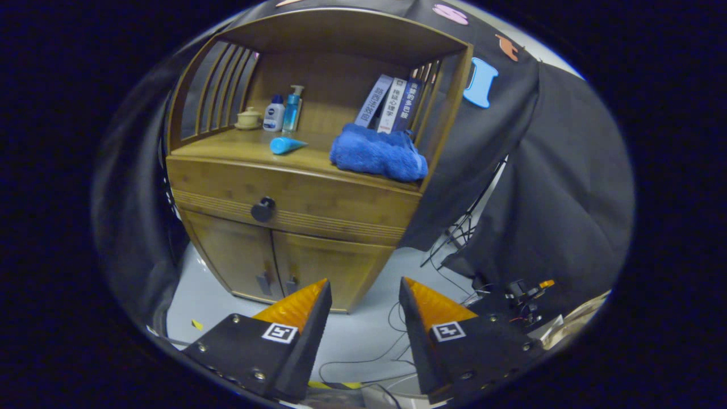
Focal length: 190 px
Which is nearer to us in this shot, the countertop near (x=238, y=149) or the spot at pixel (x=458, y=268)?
countertop near (x=238, y=149)
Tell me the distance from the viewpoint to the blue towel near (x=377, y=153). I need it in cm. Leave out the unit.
29.0
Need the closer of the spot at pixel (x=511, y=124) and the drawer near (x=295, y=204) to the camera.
drawer near (x=295, y=204)
